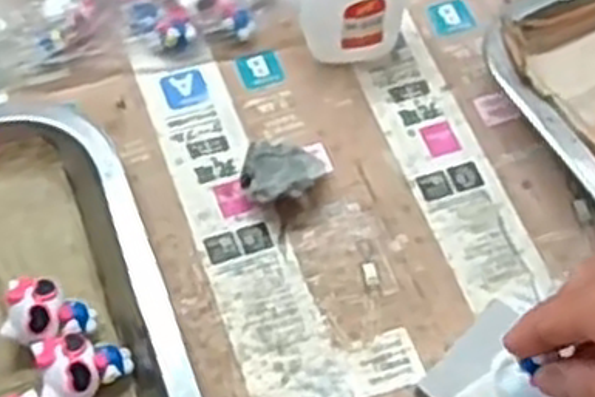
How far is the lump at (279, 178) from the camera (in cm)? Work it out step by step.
Edge pixels: (239, 175), (327, 175)
Actual size ≈ 3.7 cm
Apparent size = 327 − 239 = 88 px
Focal length ≈ 1030 px
Distance = focal length × actual size / apparent size = 1030 × 3.7 / 88 = 43.3 cm
